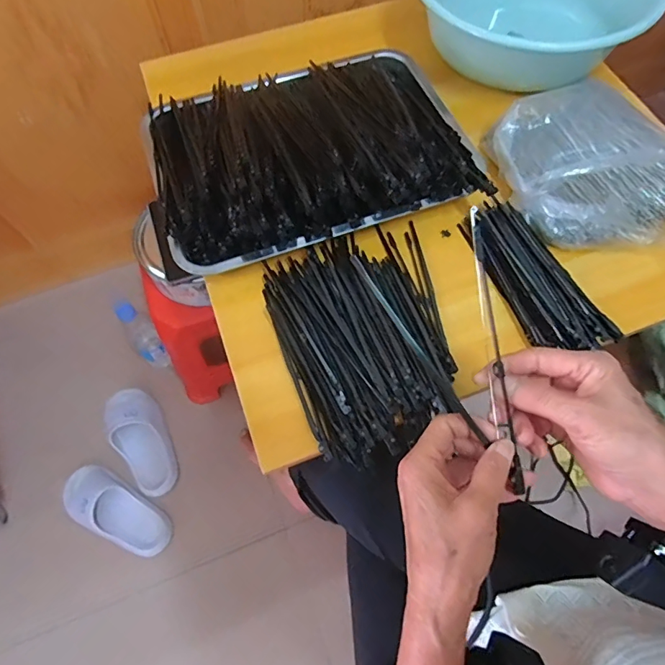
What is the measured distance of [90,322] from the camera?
1.18 metres

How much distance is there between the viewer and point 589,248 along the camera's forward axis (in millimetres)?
488

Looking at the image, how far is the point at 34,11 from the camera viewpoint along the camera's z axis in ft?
2.09

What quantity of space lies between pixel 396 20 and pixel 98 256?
82.2 cm

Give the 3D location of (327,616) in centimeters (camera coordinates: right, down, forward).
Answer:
(-0.9, 48.5, 78.6)

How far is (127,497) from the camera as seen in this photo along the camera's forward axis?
0.86 meters

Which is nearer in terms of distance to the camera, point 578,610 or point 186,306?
point 578,610

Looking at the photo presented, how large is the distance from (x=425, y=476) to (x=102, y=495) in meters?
0.78

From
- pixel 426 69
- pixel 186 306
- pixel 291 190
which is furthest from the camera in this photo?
pixel 186 306

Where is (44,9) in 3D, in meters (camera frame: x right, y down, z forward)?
(-0.399, -0.448, 0.639)

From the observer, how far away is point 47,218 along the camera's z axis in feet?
3.06

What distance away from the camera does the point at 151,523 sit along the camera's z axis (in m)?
0.85

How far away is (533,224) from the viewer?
0.50 m

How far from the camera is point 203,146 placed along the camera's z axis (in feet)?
1.59

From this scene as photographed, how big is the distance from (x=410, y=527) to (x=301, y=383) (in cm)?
18.4

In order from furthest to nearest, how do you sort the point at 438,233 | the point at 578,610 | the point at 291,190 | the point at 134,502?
the point at 134,502 → the point at 438,233 → the point at 291,190 → the point at 578,610

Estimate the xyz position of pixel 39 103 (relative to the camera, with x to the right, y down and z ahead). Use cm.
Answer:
(-47.2, -37.0, 74.3)

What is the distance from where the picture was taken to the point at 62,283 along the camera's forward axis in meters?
1.11

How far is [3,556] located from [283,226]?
95.5cm

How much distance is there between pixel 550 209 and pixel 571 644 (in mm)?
389

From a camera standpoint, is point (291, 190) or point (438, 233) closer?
point (291, 190)

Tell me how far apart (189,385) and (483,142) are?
0.68 meters

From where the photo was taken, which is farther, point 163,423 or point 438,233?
point 163,423
